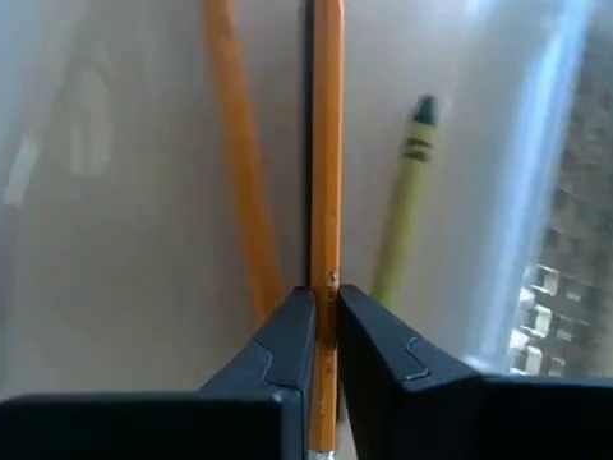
1. What's the distance from my viewpoint to the orange pencil located at (236, 166)? Report lengths in inches. Answer in JSON.
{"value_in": 4.5}
2. Estimate the camera's range to the green crayon located at (409, 192). Report lengths in inches. Answer in JSON.
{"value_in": 5.6}
3. Can you tell me whether pixel (391, 137) or pixel (225, 49) is closer to the camera? Answer in JSON.
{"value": "pixel (225, 49)"}
